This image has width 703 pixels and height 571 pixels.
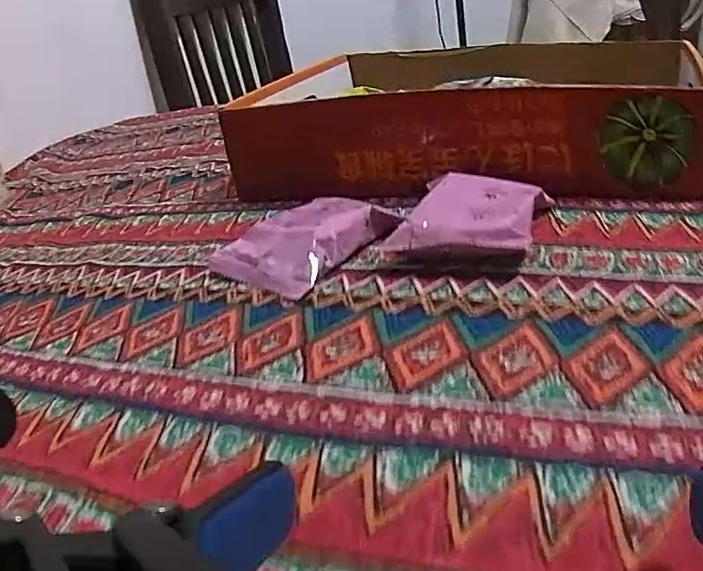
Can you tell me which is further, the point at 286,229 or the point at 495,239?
the point at 286,229

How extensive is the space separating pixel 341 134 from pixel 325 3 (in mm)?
1286

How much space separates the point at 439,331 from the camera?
26.3cm

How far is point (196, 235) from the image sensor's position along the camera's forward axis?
41.6 centimetres

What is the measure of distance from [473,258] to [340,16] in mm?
1478

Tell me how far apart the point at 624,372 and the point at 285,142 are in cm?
28.1

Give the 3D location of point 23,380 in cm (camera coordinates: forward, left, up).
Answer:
(29.4, 16.4, -4.3)

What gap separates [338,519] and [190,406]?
9.0 centimetres

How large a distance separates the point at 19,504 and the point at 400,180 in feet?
0.94

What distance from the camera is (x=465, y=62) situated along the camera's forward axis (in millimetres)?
562

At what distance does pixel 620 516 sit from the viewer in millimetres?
159

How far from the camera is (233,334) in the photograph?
29.4 cm

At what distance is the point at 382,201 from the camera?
0.41 m

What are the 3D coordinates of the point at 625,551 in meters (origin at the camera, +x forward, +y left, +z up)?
(0.148, -0.068, -0.069)

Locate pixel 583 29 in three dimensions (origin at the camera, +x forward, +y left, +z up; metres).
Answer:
(1.181, -0.438, 0.517)

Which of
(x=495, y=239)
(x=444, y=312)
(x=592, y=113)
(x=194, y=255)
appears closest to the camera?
(x=444, y=312)

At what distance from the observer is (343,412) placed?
0.23 meters

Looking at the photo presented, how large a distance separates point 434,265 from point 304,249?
0.06 m

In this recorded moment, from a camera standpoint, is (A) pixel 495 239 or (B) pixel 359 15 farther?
(B) pixel 359 15

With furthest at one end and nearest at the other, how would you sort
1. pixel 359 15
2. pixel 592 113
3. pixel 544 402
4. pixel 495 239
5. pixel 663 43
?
pixel 359 15, pixel 663 43, pixel 592 113, pixel 495 239, pixel 544 402

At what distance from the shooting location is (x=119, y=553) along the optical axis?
0.09 metres

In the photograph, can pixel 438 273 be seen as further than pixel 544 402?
Yes

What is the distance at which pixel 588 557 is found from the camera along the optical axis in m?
0.15
